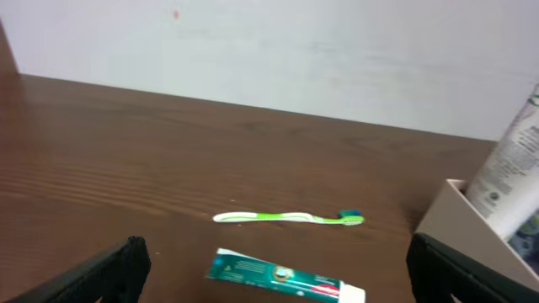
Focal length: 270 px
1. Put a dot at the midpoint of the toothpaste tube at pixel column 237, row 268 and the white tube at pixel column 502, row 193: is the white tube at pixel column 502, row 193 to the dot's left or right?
right
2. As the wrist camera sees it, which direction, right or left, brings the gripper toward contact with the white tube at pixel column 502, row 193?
right
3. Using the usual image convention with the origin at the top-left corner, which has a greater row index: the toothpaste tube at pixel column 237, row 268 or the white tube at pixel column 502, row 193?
the toothpaste tube
